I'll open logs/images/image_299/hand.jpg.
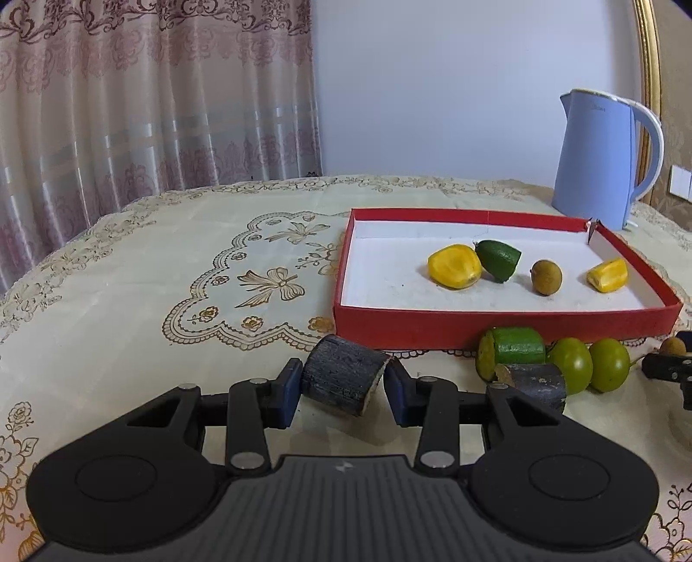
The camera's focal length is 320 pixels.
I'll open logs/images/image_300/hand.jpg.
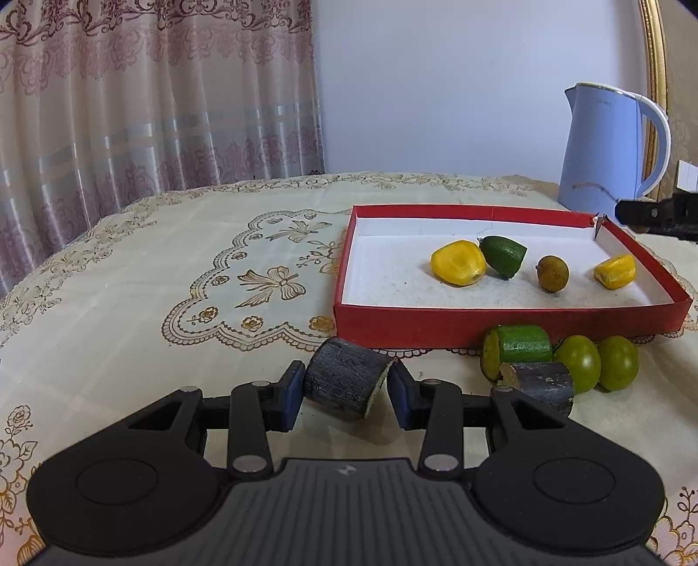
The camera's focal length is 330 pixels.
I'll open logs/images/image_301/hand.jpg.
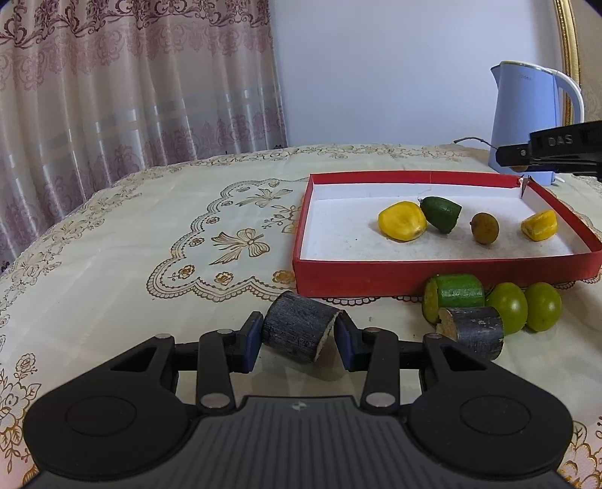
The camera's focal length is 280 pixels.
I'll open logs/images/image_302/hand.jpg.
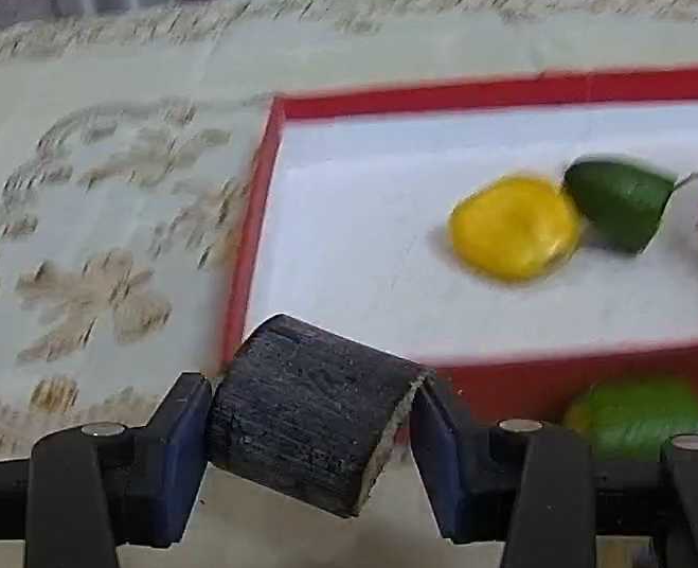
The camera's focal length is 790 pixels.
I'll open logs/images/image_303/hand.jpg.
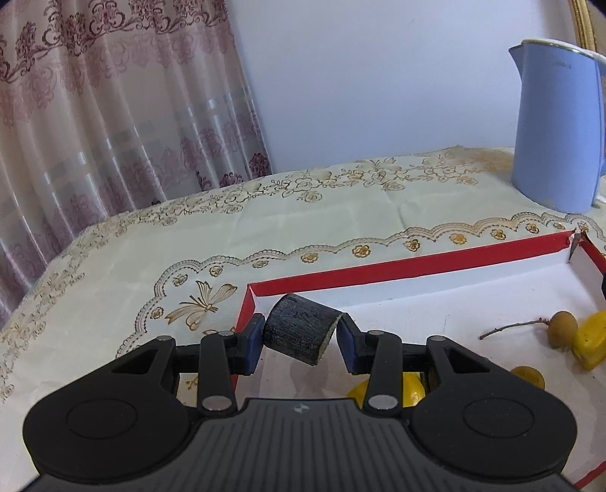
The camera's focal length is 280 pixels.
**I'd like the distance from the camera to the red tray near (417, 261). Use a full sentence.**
The distance between the lens and the red tray near (417, 261) is 20.6 centimeters.

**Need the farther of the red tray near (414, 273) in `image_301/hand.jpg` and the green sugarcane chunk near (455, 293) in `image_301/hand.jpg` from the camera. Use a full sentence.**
Measured from the camera, the farther of the red tray near (414, 273) in `image_301/hand.jpg` and the green sugarcane chunk near (455, 293) in `image_301/hand.jpg` is the red tray.

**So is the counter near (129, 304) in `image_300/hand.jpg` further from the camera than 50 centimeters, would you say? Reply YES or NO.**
NO.

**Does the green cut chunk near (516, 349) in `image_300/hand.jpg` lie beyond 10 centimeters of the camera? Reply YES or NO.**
YES.

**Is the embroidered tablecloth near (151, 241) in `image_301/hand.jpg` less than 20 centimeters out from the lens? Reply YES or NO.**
NO.

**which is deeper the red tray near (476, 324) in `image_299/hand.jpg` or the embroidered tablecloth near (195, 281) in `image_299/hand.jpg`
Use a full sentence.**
Between the embroidered tablecloth near (195, 281) in `image_299/hand.jpg` and the red tray near (476, 324) in `image_299/hand.jpg`, the one that lies farther from the camera is the embroidered tablecloth.

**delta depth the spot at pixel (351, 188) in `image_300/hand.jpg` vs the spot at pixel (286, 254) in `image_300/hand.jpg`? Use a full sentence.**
With the spot at pixel (286, 254) in `image_300/hand.jpg` set to zero depth, the spot at pixel (351, 188) in `image_300/hand.jpg` sits at 19.0 centimeters.

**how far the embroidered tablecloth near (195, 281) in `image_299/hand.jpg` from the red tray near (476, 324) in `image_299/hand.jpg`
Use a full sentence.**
A string stretched from the embroidered tablecloth near (195, 281) in `image_299/hand.jpg` to the red tray near (476, 324) in `image_299/hand.jpg` would measure 25.6 centimeters.

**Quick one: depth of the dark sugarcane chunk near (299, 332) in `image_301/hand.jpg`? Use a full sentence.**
The dark sugarcane chunk near (299, 332) in `image_301/hand.jpg` is at a depth of 13.1 centimeters.

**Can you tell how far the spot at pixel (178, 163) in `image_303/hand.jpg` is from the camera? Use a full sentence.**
The spot at pixel (178, 163) in `image_303/hand.jpg` is at a depth of 86.5 centimeters.

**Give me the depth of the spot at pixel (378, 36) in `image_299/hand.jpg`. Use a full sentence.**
In camera coordinates, the spot at pixel (378, 36) in `image_299/hand.jpg` has a depth of 98.0 centimeters.

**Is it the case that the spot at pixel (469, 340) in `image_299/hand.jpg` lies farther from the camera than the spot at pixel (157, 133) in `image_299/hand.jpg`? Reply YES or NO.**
NO.

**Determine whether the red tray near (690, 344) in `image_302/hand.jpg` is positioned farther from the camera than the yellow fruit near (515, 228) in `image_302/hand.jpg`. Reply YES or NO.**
NO.

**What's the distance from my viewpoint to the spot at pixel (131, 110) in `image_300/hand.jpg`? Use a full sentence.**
Measured from the camera, the spot at pixel (131, 110) in `image_300/hand.jpg` is 64.5 centimeters away.

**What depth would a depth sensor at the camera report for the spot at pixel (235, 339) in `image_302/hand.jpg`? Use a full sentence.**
From where the picture was taken, the spot at pixel (235, 339) in `image_302/hand.jpg` is about 23.0 centimeters away.

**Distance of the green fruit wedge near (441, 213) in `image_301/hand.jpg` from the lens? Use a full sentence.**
The green fruit wedge near (441, 213) in `image_301/hand.jpg` has a depth from the camera of 24.2 centimeters.

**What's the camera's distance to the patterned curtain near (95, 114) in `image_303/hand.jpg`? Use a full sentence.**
Seen from the camera, the patterned curtain near (95, 114) in `image_303/hand.jpg` lies at a depth of 61.5 centimeters.

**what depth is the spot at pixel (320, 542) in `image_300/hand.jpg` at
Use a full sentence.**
The depth of the spot at pixel (320, 542) in `image_300/hand.jpg` is 4.0 centimeters.

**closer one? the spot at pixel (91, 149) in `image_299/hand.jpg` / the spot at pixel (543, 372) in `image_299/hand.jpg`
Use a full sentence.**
Of the spot at pixel (91, 149) in `image_299/hand.jpg` and the spot at pixel (543, 372) in `image_299/hand.jpg`, the lower depth value goes to the spot at pixel (543, 372) in `image_299/hand.jpg`.

